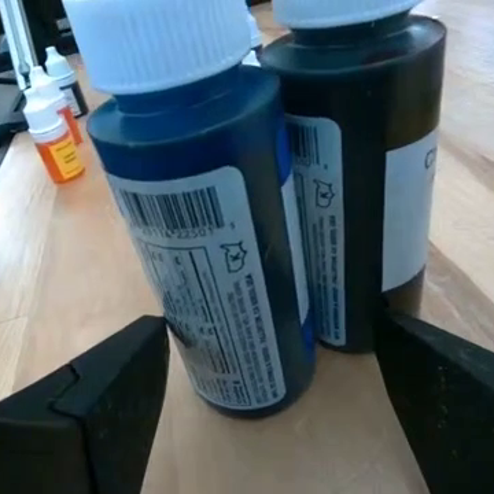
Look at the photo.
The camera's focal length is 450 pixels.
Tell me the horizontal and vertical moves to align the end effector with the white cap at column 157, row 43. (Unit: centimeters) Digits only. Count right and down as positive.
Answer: (-2.1, -6.1)
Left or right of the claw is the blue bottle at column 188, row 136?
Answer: left
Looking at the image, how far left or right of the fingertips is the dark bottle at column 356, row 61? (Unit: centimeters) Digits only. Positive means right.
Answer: +1.1
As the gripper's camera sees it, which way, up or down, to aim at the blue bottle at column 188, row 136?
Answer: up
